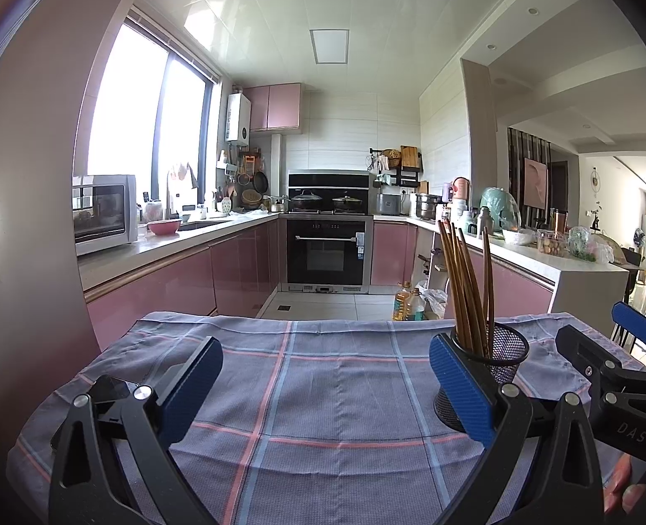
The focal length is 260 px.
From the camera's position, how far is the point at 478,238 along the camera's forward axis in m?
1.088

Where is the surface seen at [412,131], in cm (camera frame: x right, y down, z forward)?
(107.2, -156.6, 267.0)

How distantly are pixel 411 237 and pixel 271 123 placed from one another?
6.287 ft

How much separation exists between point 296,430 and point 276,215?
2.229 metres

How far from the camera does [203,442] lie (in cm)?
18.3

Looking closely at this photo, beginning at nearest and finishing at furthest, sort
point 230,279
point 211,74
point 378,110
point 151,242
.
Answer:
point 151,242 → point 230,279 → point 211,74 → point 378,110

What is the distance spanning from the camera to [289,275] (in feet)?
8.507

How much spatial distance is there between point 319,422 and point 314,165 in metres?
2.919

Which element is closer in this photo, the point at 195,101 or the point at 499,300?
the point at 499,300

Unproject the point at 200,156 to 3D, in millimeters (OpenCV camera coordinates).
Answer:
(-1167, -1011, 2115)

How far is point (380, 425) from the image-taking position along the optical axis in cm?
22.5

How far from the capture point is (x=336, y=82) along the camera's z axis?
2344 mm

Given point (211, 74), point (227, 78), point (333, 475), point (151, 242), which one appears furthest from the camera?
point (227, 78)

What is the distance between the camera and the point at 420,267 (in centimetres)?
206.7

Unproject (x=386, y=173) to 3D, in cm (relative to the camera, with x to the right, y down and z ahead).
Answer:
(72.1, -100.9, 275.0)

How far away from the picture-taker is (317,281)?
2595 mm

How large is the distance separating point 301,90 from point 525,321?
9.613 ft

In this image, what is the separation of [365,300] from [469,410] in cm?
241.5

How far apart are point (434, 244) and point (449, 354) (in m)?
1.820

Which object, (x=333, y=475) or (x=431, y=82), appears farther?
(x=431, y=82)

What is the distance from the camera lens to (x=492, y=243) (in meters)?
0.931

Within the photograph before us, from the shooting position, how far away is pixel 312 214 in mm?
2421

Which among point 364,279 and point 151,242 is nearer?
point 151,242
